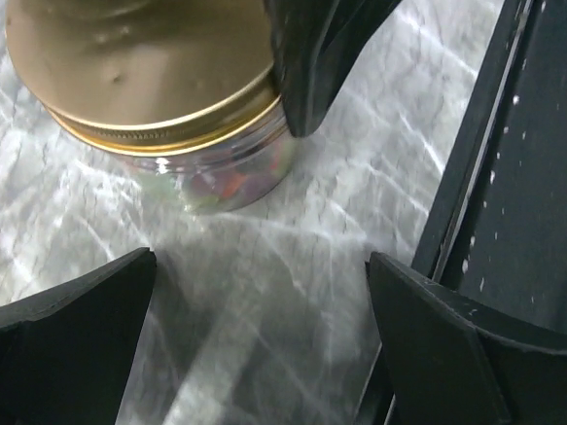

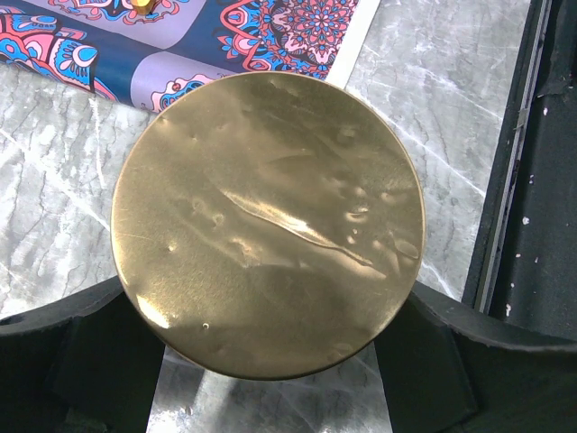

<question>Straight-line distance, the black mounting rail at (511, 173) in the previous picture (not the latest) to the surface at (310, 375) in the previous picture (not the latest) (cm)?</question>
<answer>12.0 cm.</answer>
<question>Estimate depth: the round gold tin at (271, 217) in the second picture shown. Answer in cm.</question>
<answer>8.7 cm.</answer>
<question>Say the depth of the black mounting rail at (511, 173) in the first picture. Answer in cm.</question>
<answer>16.6 cm.</answer>
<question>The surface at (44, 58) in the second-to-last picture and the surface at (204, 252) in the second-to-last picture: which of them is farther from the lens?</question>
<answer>The surface at (204, 252) in the second-to-last picture.</answer>
